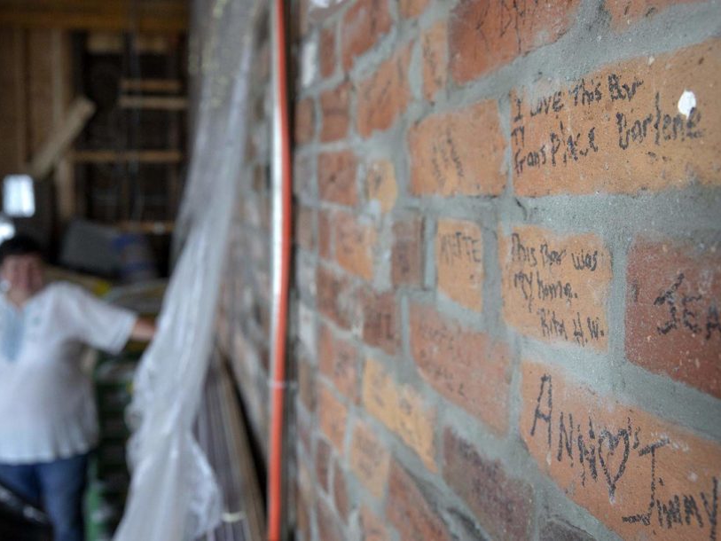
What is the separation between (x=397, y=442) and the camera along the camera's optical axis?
31.6 inches

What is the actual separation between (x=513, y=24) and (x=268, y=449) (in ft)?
4.10

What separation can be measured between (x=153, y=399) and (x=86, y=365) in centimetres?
151

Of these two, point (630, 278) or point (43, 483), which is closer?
point (630, 278)

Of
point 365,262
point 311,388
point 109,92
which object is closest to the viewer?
point 365,262

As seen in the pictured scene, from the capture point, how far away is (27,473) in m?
2.73

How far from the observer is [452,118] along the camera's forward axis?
25.3 inches

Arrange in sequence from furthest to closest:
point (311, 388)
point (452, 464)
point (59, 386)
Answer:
point (59, 386) > point (311, 388) > point (452, 464)

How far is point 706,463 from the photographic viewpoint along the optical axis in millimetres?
367

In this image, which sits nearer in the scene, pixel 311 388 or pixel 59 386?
pixel 311 388

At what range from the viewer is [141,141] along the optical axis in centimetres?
527

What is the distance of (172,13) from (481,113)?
4.91 metres

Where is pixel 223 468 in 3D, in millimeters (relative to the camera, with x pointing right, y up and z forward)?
(-343, -497, 1800)

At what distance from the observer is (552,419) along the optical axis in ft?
1.64

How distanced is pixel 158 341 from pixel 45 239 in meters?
3.69

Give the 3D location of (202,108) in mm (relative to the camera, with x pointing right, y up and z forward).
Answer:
(-432, 443, 1964)

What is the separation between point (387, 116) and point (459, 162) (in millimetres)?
200

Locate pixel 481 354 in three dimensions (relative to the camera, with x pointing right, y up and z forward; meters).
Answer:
(0.10, -0.07, 0.60)

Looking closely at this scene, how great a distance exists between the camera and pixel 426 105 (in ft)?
2.30

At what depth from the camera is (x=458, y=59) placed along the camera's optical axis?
0.63 metres

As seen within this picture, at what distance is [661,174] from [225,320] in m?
2.44

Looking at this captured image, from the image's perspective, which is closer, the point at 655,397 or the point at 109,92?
the point at 655,397

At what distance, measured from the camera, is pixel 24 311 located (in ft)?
8.56
